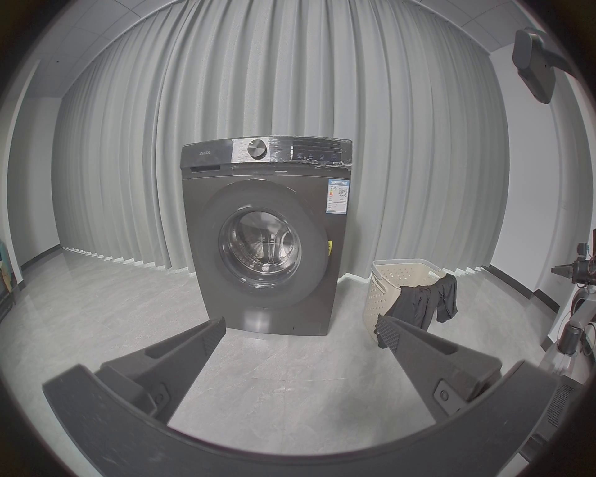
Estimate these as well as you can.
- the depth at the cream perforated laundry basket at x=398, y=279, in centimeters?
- approximately 80.1 cm
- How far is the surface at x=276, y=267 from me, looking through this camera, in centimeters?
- approximately 62.7 cm
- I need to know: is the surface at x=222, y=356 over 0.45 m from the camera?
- yes
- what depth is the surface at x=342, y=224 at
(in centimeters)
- approximately 52.7 cm
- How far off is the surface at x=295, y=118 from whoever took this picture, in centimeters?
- approximately 85.6 cm
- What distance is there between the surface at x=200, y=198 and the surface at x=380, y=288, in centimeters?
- approximately 80.3 cm
